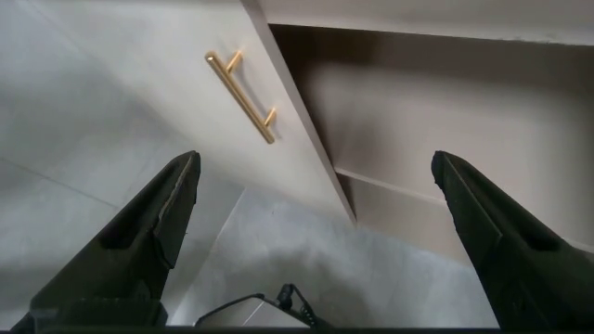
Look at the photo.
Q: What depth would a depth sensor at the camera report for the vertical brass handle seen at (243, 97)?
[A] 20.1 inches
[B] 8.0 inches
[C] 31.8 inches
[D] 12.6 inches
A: D
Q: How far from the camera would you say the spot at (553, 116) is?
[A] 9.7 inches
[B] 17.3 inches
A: B
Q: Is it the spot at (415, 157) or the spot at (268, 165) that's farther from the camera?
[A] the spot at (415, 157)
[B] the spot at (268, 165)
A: B
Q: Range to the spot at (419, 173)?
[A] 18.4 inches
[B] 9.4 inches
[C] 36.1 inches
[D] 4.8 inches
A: A
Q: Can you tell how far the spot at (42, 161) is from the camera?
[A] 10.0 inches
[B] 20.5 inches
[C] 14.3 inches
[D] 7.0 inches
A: B
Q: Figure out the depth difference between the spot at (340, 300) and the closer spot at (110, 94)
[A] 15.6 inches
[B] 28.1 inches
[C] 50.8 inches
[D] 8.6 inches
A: D
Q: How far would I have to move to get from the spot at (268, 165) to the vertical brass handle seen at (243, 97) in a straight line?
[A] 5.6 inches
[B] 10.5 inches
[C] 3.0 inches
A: B
